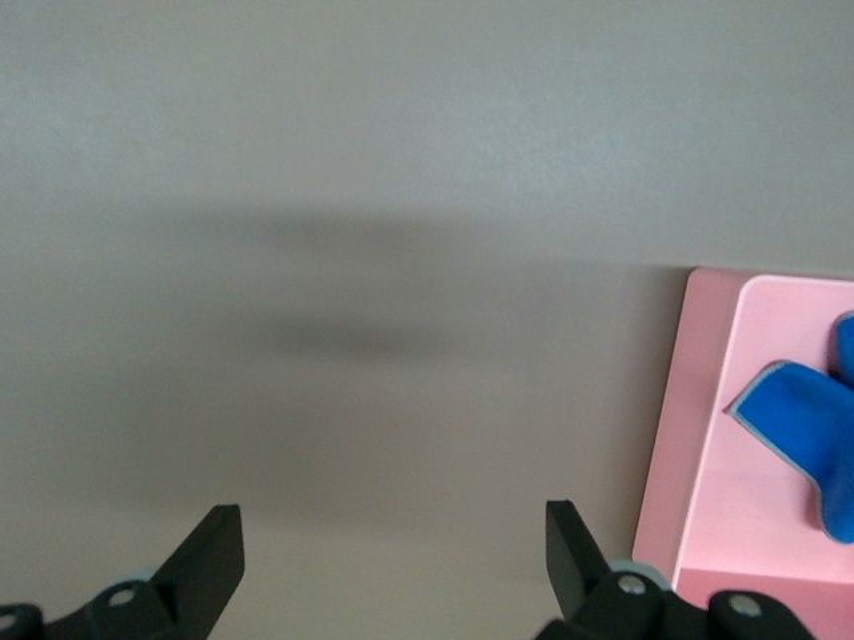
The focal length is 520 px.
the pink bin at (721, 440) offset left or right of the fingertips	Right by 28cm.
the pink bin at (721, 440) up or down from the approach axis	Down.
